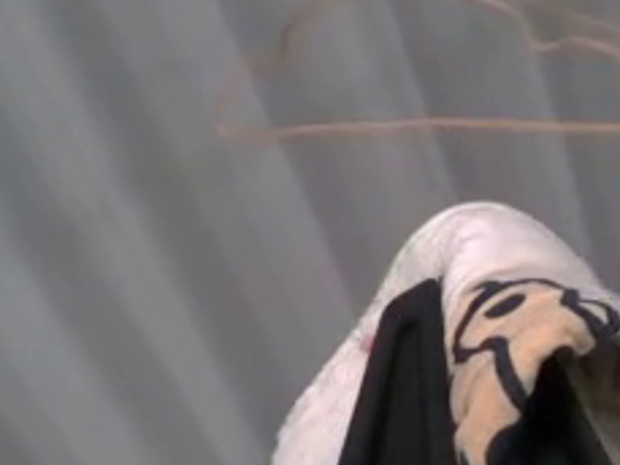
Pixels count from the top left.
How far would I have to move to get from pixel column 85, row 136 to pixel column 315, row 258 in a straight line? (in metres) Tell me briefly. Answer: It comes to 0.37 m.
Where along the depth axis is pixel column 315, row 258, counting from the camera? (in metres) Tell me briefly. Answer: Roughly 1.34 m.
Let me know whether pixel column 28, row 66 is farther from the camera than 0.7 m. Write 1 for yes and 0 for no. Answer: 1
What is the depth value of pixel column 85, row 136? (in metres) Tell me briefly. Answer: Close to 1.22 m.
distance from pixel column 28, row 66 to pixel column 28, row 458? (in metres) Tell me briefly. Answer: Straight line: 0.57 m.
